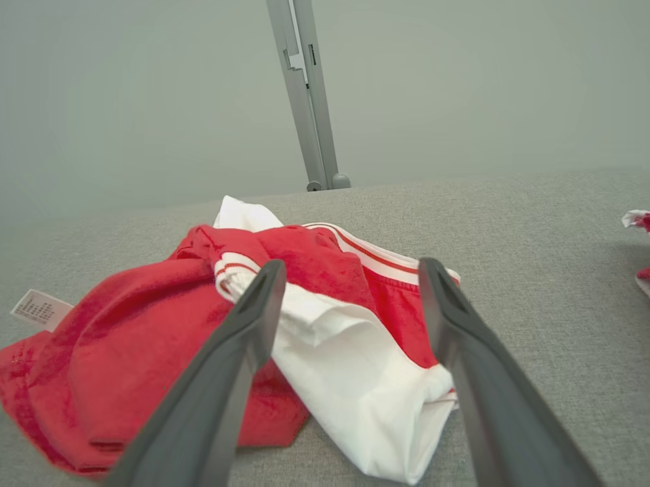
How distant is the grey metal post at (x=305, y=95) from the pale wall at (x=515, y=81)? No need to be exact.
about 39 cm
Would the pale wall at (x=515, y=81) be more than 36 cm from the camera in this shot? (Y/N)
Y
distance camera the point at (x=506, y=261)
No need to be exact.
about 26 cm
